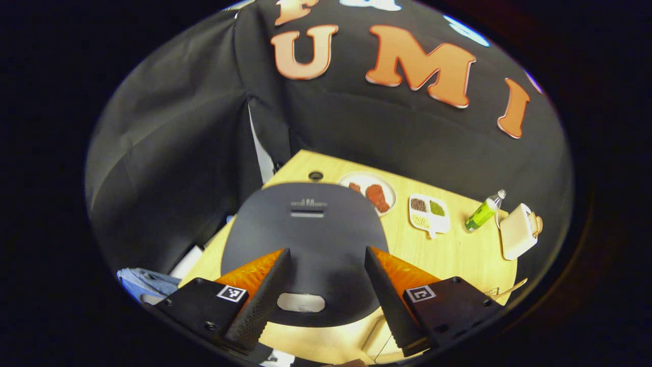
Q1. Which object, pixel column 223, row 133 or pixel column 288, row 67, has more distance to the camera? Tell me briefly.
A1. pixel column 223, row 133

Q2. How far apart are pixel column 454, row 132 and pixel column 192, row 154 in real space, point to point? Tell me briefly.
A2. Close to 102.8 cm.

Q3. Is pixel column 454, row 132 or pixel column 192, row 154 the nearer one? Tell me briefly.
A3. Pixel column 454, row 132 sits closer.

Q4. what is distance between pixel column 291, row 84 and pixel column 319, row 65
Tell me briefly.
A4. Just about 17.5 cm.

Q5. Out of pixel column 319, row 65 and pixel column 291, row 84, which one is the farther away? Tell me briefly.
A5. Pixel column 291, row 84 sits farther back.

Q6. What's the range from the camera to pixel column 405, row 137? Tell me briefly.
A6. Its depth is about 50.2 cm.

